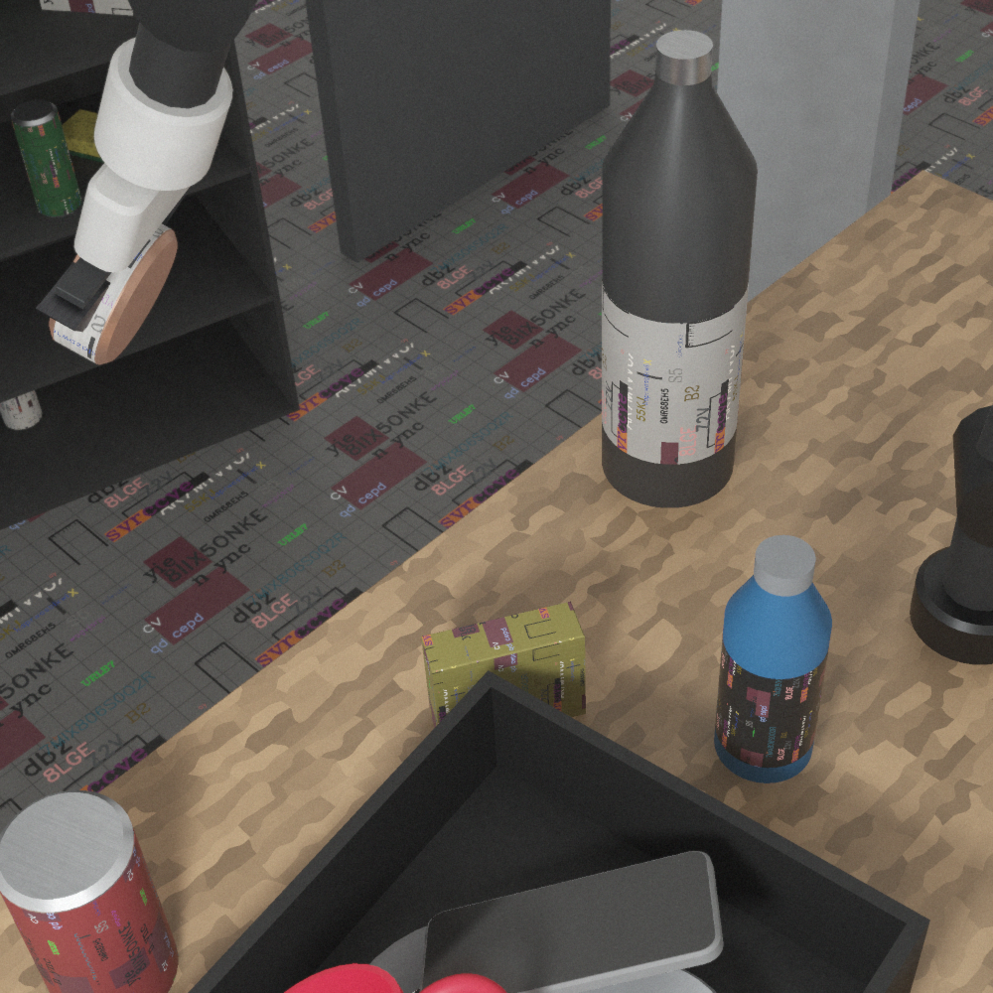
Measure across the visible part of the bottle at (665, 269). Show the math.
True size ≈ 8.6 cm
Edge pixels: (602, 269), (749, 269)
Size in the image = 749 − 602 = 147 px
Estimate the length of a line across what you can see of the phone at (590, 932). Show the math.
True size ≈ 14.6 cm
Edge pixels: (422, 971), (717, 903)
Size in the image = √((717 − 422)² + (971 − 903)²) = 303 px
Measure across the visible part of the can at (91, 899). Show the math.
True size ≈ 6.5 cm
Edge pixels: (17, 927), (151, 878)
Size in the image = √((151 − 17)² + (927 − 878)²) = 143 px
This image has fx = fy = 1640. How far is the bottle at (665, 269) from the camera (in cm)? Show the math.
Distance from the camera = focal length × true size / size in the image = 1640 × 8.6 / 147 = 95.9 cm
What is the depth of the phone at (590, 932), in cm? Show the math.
Distance from the camera = focal length × true size / size in the image = 1640 × 14.6 / 303 = 79.0 cm
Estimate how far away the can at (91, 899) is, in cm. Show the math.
Distance from the camera = focal length × true size / size in the image = 1640 × 6.5 / 143 = 74.5 cm
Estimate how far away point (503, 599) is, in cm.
101.7
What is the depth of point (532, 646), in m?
0.897
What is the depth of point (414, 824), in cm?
86.7
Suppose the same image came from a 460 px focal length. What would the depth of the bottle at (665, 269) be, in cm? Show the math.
Distance from the camera = focal length × true size / size in the image = 460 × 8.6 / 147 = 26.9 cm
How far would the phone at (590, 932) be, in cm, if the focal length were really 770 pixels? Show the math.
Distance from the camera = focal length × true size / size in the image = 770 × 14.6 / 303 = 37.1 cm
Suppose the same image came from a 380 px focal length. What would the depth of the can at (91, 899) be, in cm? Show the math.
Distance from the camera = focal length × true size / size in the image = 380 × 6.5 / 143 = 17.3 cm
